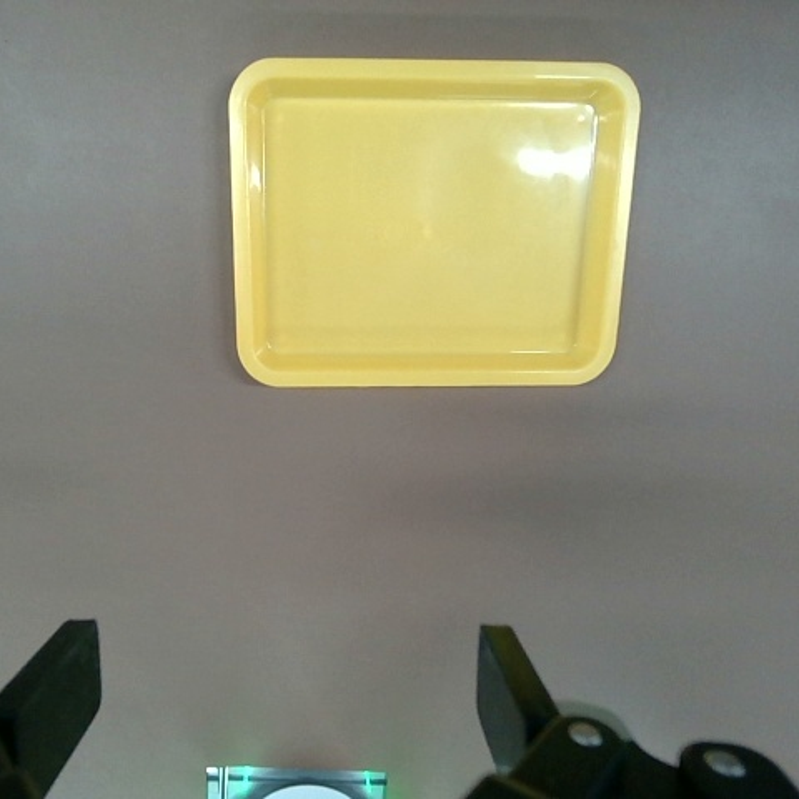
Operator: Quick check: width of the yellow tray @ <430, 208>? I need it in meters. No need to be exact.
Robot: Approximately 0.33 m.
